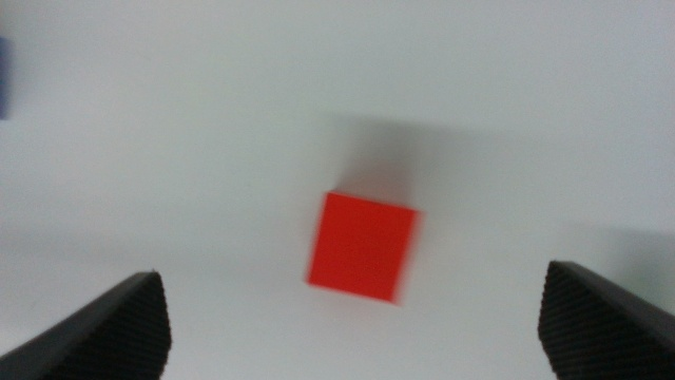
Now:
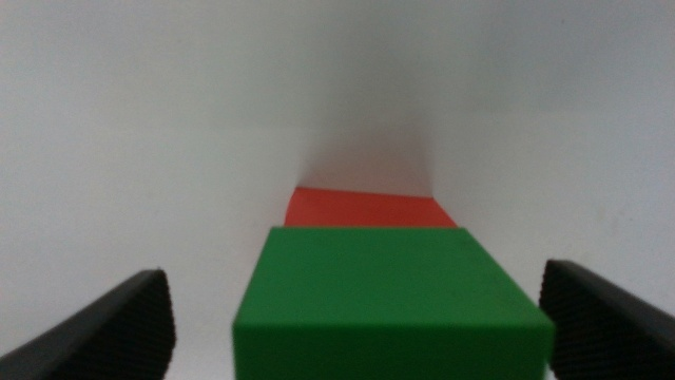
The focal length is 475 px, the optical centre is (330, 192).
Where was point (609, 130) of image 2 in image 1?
[510, 183]
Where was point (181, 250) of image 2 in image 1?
[252, 223]
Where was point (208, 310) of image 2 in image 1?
[261, 262]
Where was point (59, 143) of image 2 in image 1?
[196, 154]
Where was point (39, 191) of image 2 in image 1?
[179, 180]
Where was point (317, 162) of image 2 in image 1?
[336, 181]
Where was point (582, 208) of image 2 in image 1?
[494, 229]
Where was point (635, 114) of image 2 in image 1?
[527, 175]
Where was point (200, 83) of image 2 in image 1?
[278, 131]
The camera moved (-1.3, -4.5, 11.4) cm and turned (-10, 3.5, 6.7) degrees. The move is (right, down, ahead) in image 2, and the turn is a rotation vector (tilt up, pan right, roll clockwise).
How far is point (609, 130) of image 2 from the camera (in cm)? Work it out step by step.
Match in image 1: (510, 183)
Lens distortion: small
Without the rotation = (510, 183) rotated by (10, -3.5, -6.7) degrees = (474, 81)
Disparity in x = 474 - 609 = -135 px
Pixels from centre = 474 - 330 = 144 px
Depth = (focal length * move right - pixels from centre * move ahead) / disparity = (475 * (-1.3) - 144 * 11.4) / (-135) = (-617.5 - 1641.6) / (-135) = -2259.1 / (-135) = 16.7 cm
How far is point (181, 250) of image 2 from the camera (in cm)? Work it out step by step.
Match in image 1: (252, 223)
Lens distortion: small
Without the rotation = (252, 223) rotated by (10, -3.5, -6.7) degrees = (221, 151)
Disparity in y = 151 - 250 = -99 px
Pixels from centre = 151 - 192 = -41 px
Depth = (focal length * move down - pixels from centre * move ahead) / disparity = (475 * (-4.5) - (-41) * 11.4) / (-99) = (-2137.5 - (-467.4)) / (-99) = -1670.1 / (-99) = 16.9 cm
